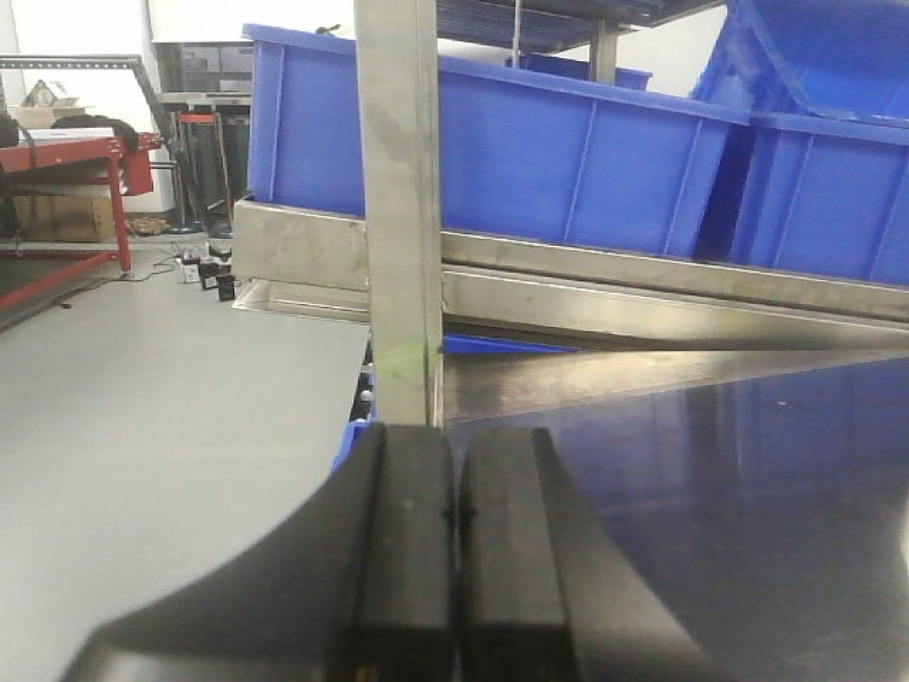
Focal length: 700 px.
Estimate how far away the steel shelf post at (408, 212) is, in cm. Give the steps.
Physical size ~ 6.2 cm
Endpoints: (365, 213), (438, 212)
Size in pixels = sqrt((438 - 365)**2 + (213 - 212)**2) = 73 px
Depth = focal length * physical size / size in pixels = 700 * 6.2 / 73 = 59.5 cm
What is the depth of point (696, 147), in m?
0.654
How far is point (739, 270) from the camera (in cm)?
65.7
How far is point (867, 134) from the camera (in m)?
0.647
